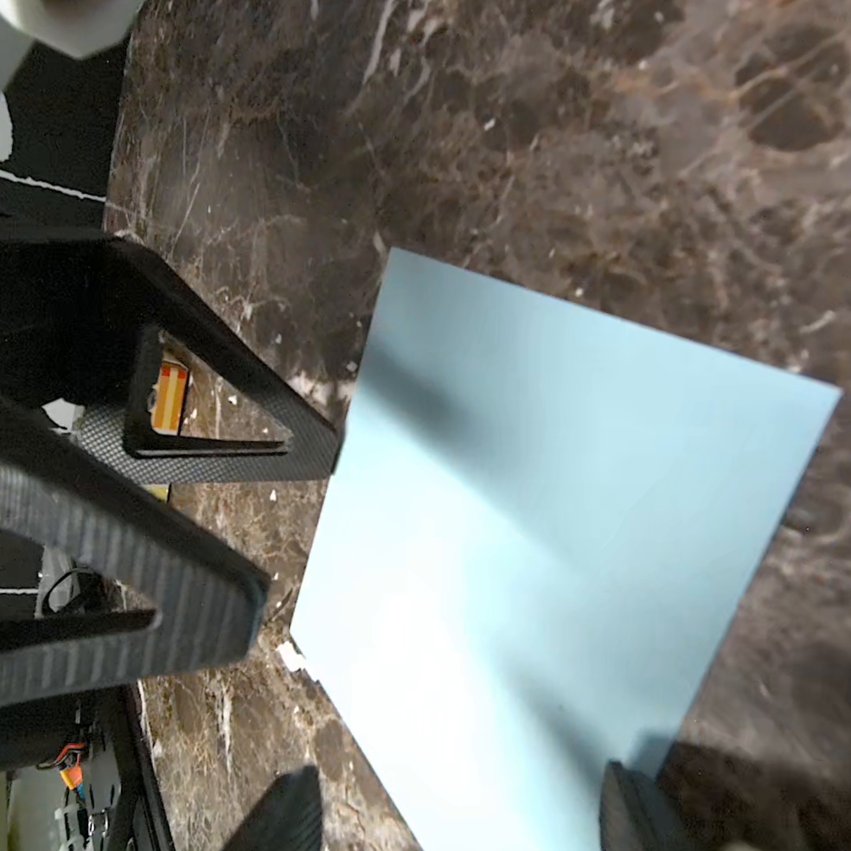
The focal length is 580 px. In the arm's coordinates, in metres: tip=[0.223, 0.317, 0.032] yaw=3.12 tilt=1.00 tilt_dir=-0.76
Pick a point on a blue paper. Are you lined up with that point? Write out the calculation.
Blue paper: pixel (574, 460)
Going straight down, the gripper lands at: (554, 760)
Offset right in the picture ~ 0.006 m
Offset up in the picture ~ 0.053 m
Picture right, in the arm's axes = (cos(yaw), sin(yaw)) = (cos(3.12), sin(3.12)) = (-1.000, 0.022)
Picture up, in the arm's axes = (-sin(yaw), cos(yaw)) = (-0.022, -1.000)
Move = offset right * picture right + offset up * picture up = 0.006 * (-1.000, 0.022) + 0.053 * (-0.022, -1.000) = (-0.007, -0.053) m
Target = tip + move = (0.223, 0.317) + (-0.007, -0.053) = (0.216, 0.264) m
Length of the move = sqrt((-0.007)**2 + (-0.053)**2) = 0.053 m
Lined up (within 0.02 m)? 0.053 >= 0.02, so no
